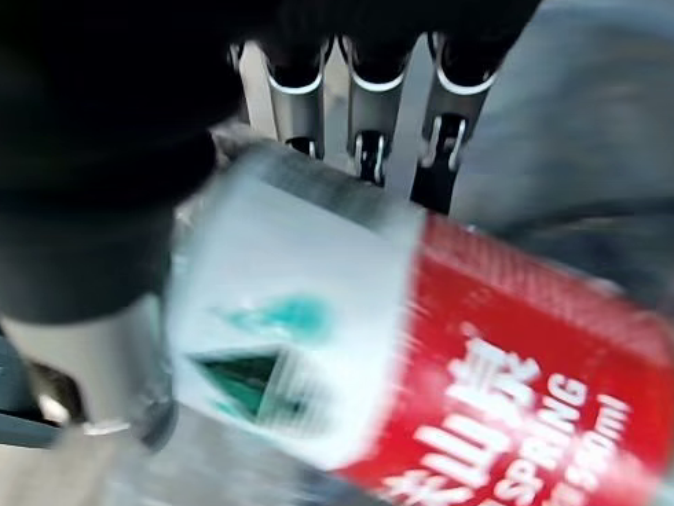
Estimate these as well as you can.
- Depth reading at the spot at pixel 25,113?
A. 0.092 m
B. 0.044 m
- B
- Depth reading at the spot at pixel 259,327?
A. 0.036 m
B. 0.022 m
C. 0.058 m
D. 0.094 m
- D
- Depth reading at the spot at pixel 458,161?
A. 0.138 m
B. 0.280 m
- A
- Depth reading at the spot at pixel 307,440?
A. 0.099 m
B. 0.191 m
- A
